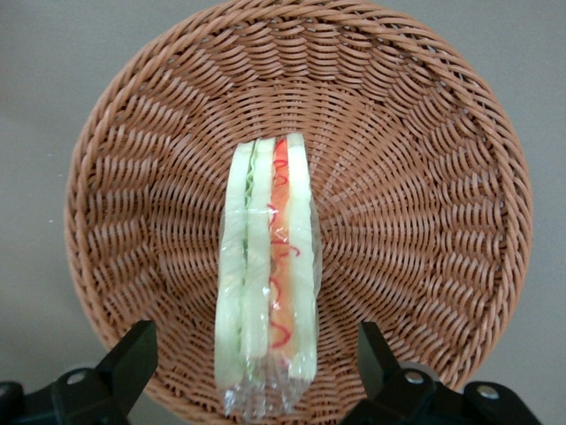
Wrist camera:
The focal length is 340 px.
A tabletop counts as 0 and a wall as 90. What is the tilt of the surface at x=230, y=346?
28°.
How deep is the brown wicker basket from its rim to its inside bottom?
45 mm.
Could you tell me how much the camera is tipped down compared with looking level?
81°.
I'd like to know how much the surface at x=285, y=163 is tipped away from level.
46°.
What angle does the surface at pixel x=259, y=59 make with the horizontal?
63°.
